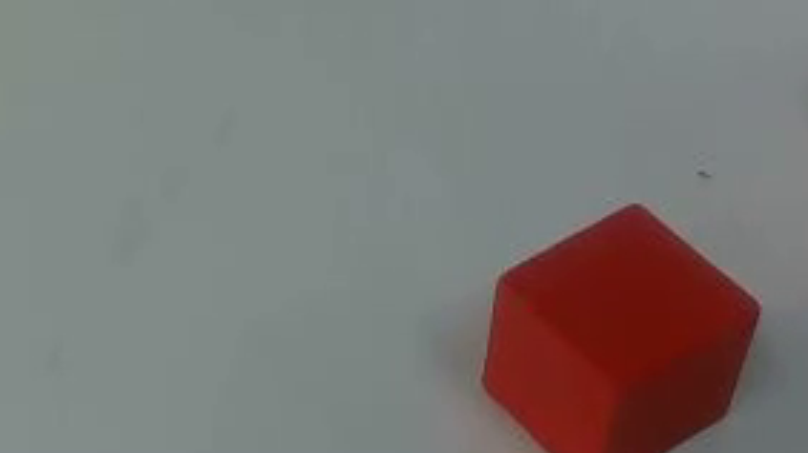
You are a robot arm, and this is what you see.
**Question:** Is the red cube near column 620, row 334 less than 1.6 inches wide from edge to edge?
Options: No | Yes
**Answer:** No

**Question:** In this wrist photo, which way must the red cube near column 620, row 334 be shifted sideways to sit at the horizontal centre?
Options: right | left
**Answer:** left

